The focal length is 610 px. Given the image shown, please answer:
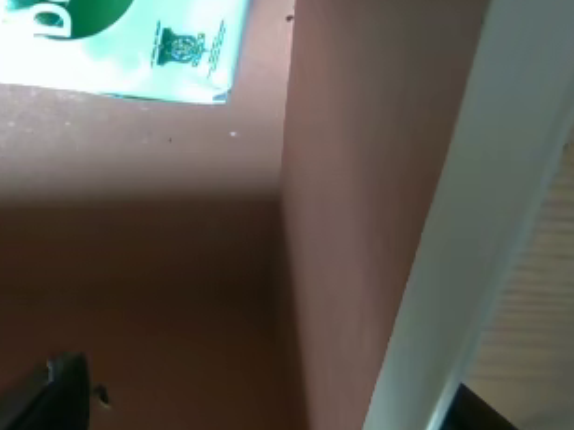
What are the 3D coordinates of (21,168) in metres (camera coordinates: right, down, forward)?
(-0.066, -0.011, 0.144)

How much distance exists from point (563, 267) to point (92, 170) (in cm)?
15.0

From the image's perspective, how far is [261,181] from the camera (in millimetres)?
158

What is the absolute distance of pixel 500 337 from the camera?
224 millimetres

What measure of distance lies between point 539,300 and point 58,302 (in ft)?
0.514

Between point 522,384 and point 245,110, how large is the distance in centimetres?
17.0

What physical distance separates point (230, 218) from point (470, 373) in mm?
125

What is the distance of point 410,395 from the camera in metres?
0.075

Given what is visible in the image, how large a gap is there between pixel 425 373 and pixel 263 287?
0.114 metres

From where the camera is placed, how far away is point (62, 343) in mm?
172

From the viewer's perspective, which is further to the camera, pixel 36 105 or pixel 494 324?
pixel 494 324

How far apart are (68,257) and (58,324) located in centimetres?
2.2

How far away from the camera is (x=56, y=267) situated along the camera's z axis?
168 mm

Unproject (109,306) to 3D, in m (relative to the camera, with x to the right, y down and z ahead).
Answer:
(-0.053, 0.027, 0.178)

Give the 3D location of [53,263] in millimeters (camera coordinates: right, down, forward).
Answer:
(-66, 14, 166)

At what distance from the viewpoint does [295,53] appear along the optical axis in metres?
0.131

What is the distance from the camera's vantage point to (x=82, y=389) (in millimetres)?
98

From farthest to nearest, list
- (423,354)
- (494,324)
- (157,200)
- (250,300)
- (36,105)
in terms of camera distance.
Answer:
(494,324)
(250,300)
(157,200)
(36,105)
(423,354)

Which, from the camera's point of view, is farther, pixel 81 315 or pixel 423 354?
pixel 81 315

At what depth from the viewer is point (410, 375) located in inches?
2.91

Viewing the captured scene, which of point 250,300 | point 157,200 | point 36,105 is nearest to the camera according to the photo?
point 36,105

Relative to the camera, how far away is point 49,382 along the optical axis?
0.274 ft
